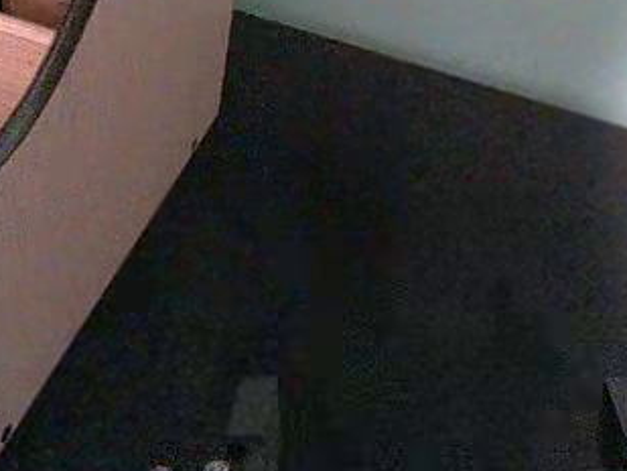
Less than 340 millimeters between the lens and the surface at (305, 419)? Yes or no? Yes
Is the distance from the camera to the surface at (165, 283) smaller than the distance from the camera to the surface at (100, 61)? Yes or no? No
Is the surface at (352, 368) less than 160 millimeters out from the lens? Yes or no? No
